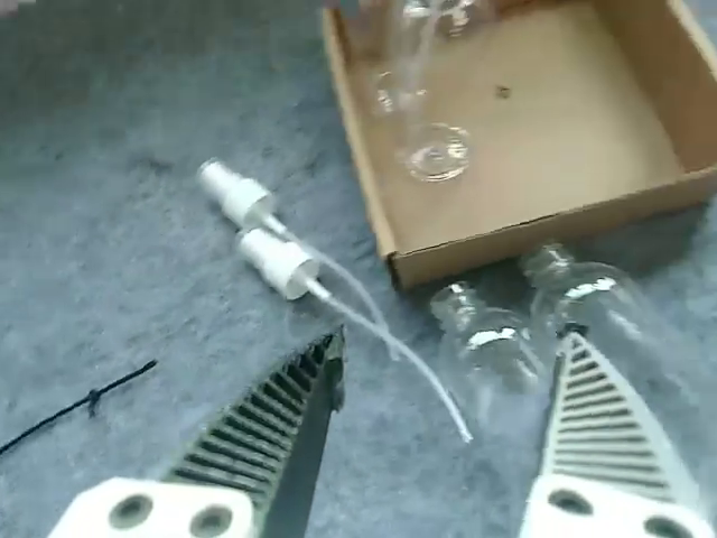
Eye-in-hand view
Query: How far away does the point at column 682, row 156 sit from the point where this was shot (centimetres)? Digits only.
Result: 23.6
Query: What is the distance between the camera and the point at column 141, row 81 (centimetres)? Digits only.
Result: 32.4
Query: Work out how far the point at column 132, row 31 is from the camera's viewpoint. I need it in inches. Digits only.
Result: 13.5
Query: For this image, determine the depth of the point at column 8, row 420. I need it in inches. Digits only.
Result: 9.9
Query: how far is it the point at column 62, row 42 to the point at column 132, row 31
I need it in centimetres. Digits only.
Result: 5.4
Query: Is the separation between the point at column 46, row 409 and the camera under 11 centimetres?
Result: no
